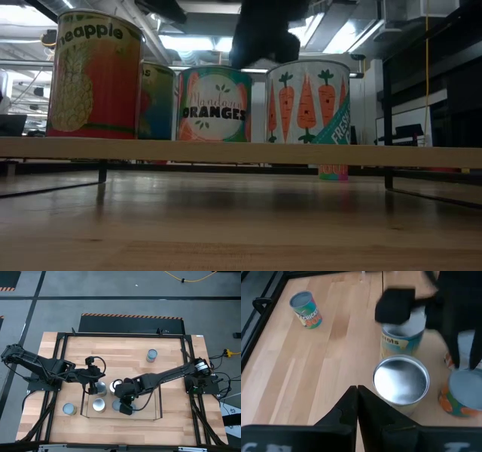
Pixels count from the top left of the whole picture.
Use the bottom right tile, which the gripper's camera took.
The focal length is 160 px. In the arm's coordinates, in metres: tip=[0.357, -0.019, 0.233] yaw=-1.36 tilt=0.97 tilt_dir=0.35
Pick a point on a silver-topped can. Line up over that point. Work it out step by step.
Silver-topped can: pixel (401, 380)
Where the gripper would land: (372, 446)
Offset right in the image ≈ 0.048 m
Offset up in the image ≈ 0.053 m
Image right, in the arm's axes = (cos(yaw), sin(yaw)) = (cos(-1.36), sin(-1.36)) = (0.209, -0.978)
Image up, in the arm's axes = (-sin(yaw), cos(yaw)) = (0.978, 0.209)
Move = offset right * image right + offset up * image up = 0.048 * (0.209, -0.978) + 0.053 * (0.978, 0.209) = (0.062, -0.036) m
Target = tip + move = (0.357, -0.019) + (0.062, -0.036) = (0.419, -0.055) m
Length of the move = sqrt(0.062^2 + (-0.036)^2) = 0.072 m
Already lined up (within 0.02 m)? 0.072 >= 0.02, so no
